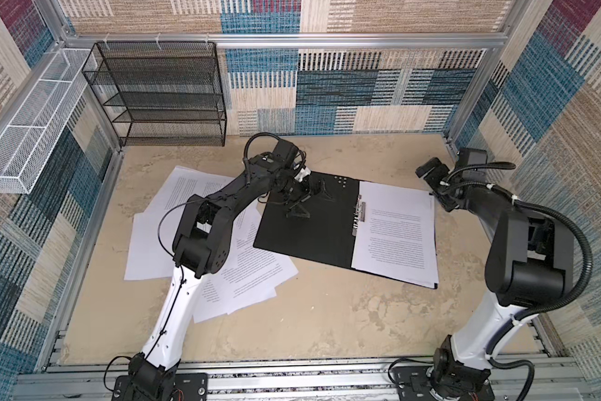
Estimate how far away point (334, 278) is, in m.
0.913
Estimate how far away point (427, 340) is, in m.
0.813
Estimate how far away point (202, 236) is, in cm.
64.7
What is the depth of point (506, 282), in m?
0.507
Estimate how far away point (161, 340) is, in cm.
64.6
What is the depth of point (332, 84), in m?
1.117
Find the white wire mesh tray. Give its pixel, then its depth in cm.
(68, 74), 91.6 cm
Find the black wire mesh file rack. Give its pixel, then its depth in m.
(153, 92), 1.121 m
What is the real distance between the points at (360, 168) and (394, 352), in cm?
55.1
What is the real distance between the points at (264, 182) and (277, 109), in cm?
49.0
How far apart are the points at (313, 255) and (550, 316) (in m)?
0.588
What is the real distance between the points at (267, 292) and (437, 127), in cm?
85.4
